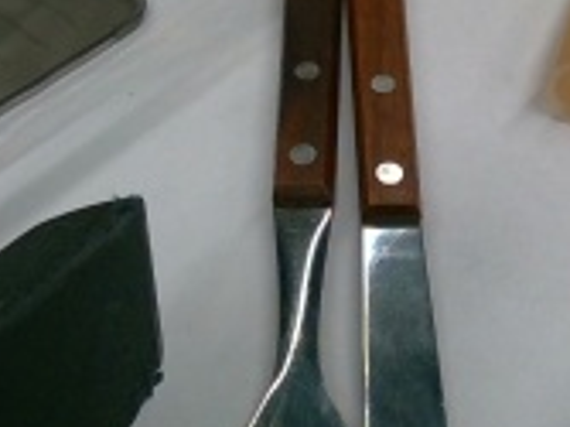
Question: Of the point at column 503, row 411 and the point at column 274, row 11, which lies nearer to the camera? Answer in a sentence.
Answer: Of the point at column 503, row 411 and the point at column 274, row 11, the lower depth value goes to the point at column 503, row 411.

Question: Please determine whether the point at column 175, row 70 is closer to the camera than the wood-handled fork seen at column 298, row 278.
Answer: No.

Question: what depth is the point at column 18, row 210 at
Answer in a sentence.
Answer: Along the camera's viewing axis, the point at column 18, row 210 is 18.0 centimetres out.

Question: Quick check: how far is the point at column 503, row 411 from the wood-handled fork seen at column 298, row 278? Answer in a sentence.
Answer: Taking depth into account, the point at column 503, row 411 and the wood-handled fork seen at column 298, row 278 are 4.9 centimetres apart.

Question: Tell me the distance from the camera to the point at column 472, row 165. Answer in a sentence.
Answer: The distance from the camera to the point at column 472, row 165 is 17.2 centimetres.

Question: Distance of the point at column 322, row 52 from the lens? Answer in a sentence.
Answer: Relative to the camera, the point at column 322, row 52 sits at a depth of 18.6 centimetres.

